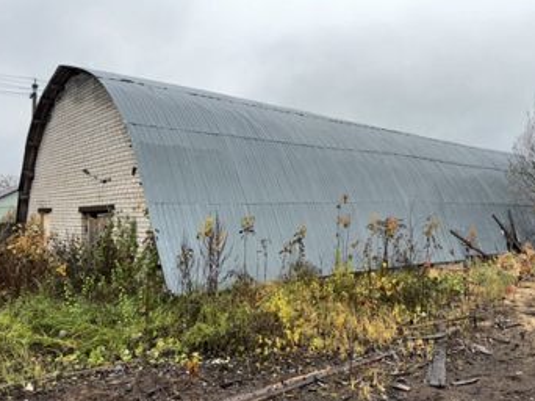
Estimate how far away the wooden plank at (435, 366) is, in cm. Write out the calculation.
Opposite edges: (437, 345), (437, 388)
Physical size ≈ 33.4 cm
Size in pixels = 388 − 345 = 43 px
Focal length ≈ 550 px
Depth = focal length × physical size ÷ size in pixels = 550 × 33.4 ÷ 43 = 427.2 cm
